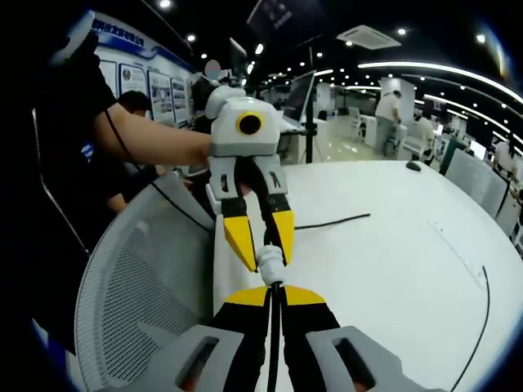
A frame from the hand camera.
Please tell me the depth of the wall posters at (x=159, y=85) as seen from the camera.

2142 mm

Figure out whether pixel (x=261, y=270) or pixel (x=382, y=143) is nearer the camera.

pixel (x=261, y=270)

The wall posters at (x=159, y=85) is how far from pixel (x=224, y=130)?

3427 mm

